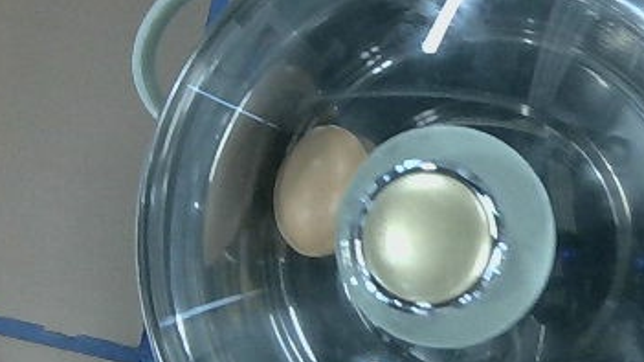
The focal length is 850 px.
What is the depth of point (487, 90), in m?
0.394
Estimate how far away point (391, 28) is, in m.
0.361
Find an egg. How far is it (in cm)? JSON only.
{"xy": [325, 158], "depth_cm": 37.4}
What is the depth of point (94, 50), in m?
0.478
